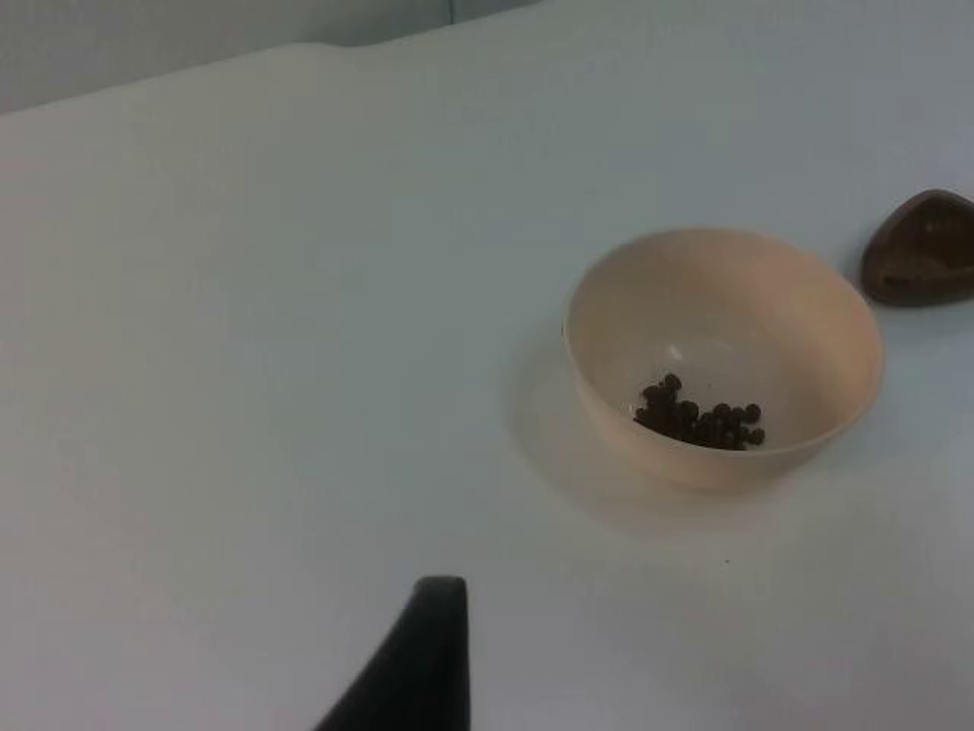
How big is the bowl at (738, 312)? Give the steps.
True size ~ 14.6 cm
Edge pixels: (580, 393), (870, 312)
Apparent size = sqrt((870 - 580)**2 + (393 - 312)**2) = 301 px
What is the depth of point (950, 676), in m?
0.404
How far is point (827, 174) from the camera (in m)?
0.621
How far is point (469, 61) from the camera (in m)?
0.713
